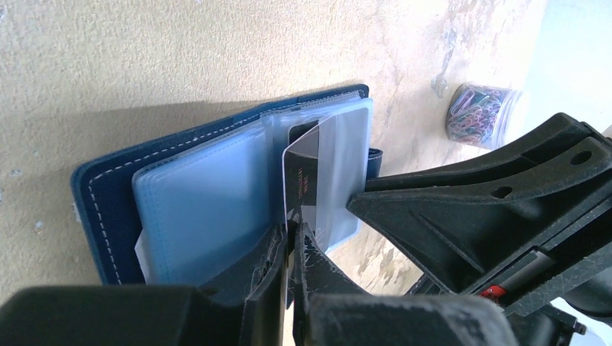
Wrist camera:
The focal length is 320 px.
Prompt: The spot at (x=563, y=228) nearer to the lens than the spot at (x=188, y=30)?
Response: nope

Prompt: Which sits further from the lens, the spot at (x=324, y=79) or the spot at (x=65, y=38)?
Response: The spot at (x=324, y=79) lies farther out.

Prompt: The spot at (x=303, y=38) — depth?
Response: About 14.9 cm.

Prompt: Q: distance between the spot at (x=303, y=38) and the spot at (x=121, y=200)?
Response: ~10.3 cm

Prompt: Which has more distance from the camera: the spot at (x=39, y=314) or the spot at (x=121, y=200)?
Response: The spot at (x=121, y=200), I'd say.

